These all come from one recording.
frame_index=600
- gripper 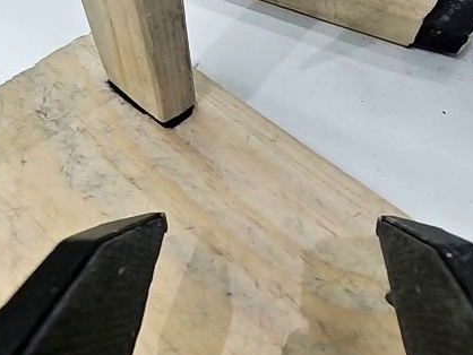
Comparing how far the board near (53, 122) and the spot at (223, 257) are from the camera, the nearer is the spot at (223, 257).
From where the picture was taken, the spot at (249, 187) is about 145 millimetres away.
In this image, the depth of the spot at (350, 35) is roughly 218 millimetres.
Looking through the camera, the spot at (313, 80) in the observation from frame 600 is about 199 millimetres away.
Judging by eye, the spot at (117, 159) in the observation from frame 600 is 154 millimetres from the camera.
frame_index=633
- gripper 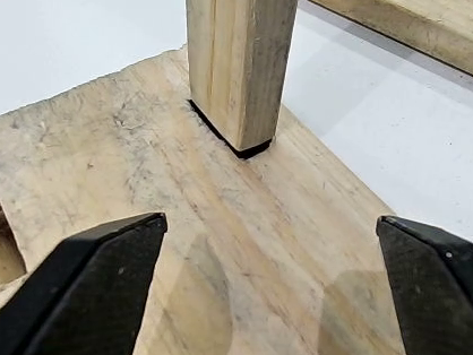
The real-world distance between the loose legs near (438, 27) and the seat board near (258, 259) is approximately 164 millimetres.
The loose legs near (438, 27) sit 183 millimetres from the camera.
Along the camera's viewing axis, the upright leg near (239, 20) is 115 millimetres out.
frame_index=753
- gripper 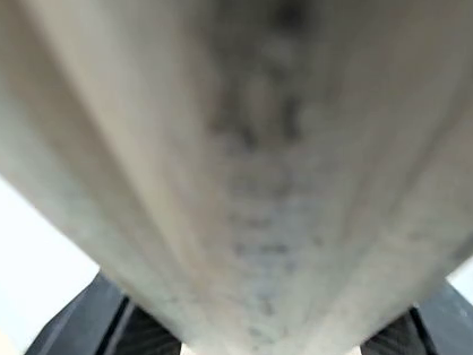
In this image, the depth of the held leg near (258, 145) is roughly 34 millimetres.
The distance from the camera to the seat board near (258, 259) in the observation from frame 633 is 118 millimetres.
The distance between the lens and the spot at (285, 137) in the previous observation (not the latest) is 146 millimetres.
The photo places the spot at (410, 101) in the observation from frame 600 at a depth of 188 millimetres.
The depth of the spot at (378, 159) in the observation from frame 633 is 159 millimetres.
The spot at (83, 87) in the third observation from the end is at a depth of 177 millimetres.
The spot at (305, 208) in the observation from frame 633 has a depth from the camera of 127 millimetres.
